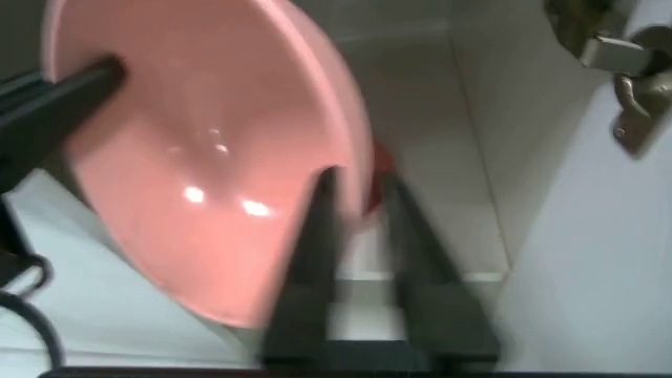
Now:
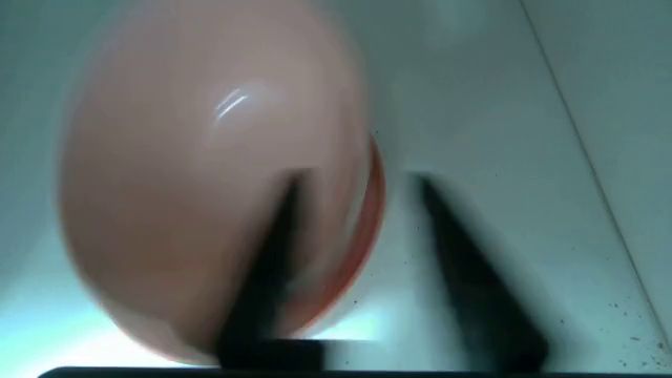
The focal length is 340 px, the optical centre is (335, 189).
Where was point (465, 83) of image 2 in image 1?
[427, 136]
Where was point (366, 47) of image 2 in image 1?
[381, 117]
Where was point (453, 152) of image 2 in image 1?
[418, 163]
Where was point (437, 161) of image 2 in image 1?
[411, 166]
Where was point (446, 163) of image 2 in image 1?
[415, 167]
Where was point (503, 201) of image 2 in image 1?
[437, 182]
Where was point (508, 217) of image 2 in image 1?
[438, 187]
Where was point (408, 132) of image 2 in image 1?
[399, 155]
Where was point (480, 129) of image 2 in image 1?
[431, 155]
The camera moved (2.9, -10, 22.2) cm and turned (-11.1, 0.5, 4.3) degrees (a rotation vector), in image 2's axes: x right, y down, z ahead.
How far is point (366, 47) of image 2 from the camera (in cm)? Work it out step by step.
Match in image 1: (381, 117)
Lens distortion: small
Corrected for the turn = (381, 117) rotated by (11.1, -0.5, -4.3) degrees = (372, 41)
Disparity in x = 372 - 366 = 6 px, too small to triangulate
Depth by eye: about 24.5 cm
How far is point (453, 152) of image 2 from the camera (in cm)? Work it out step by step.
Match in image 1: (418, 163)
Lens distortion: small
Corrected for the turn = (418, 163) rotated by (11.1, -0.5, -4.3) degrees = (413, 89)
Disparity in y = 89 - 152 = -63 px
Pixels from centre = 89 - 189 = -100 px
Depth = (focal length * move down - pixels from centre * move ahead) / disparity = (340 * (-10) - (-100) * 22.2) / (-63) = (-3400 - (-2220)) / (-63) = -1180 / (-63) = 18.7 cm
